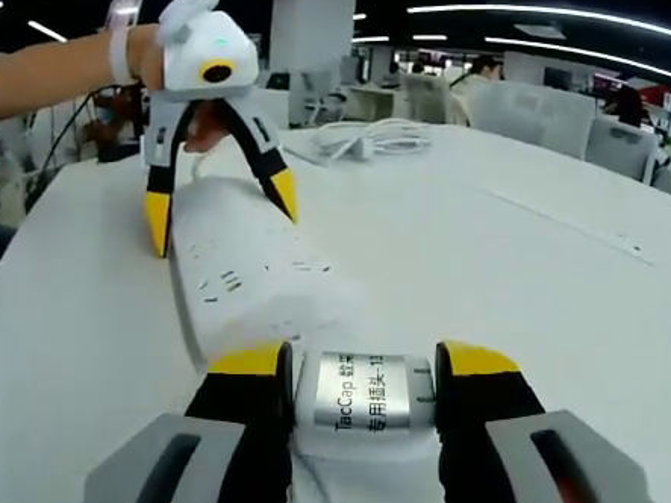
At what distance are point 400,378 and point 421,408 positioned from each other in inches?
0.52

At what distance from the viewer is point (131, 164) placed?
1.480ft

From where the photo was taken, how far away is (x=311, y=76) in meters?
3.579

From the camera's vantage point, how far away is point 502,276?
0.718 feet

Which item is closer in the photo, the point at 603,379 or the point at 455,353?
the point at 455,353

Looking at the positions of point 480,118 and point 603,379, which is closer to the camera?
point 603,379

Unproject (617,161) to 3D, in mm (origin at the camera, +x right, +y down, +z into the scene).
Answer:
(1423, -407, 1104)

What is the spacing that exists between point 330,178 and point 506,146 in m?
0.570

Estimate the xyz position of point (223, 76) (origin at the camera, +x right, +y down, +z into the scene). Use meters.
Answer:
(-0.086, -0.126, 0.201)

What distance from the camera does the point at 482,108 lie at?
107.9 centimetres

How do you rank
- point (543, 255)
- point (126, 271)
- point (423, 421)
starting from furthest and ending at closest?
1. point (543, 255)
2. point (126, 271)
3. point (423, 421)

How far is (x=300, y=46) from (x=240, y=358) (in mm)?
4449

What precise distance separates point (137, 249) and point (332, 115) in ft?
10.734

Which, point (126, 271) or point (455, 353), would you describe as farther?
point (126, 271)

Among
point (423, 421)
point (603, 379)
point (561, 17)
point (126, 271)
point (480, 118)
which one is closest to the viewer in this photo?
point (423, 421)

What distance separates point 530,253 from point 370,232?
0.148 metres

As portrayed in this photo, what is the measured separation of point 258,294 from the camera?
155 millimetres

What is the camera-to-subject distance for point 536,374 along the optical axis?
0.137 m

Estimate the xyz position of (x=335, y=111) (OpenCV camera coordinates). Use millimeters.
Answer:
(-18, -1472, 3151)

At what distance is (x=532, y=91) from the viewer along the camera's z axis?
0.881 metres

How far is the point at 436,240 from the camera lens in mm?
269

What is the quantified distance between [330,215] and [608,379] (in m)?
0.266

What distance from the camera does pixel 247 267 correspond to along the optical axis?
0.170m
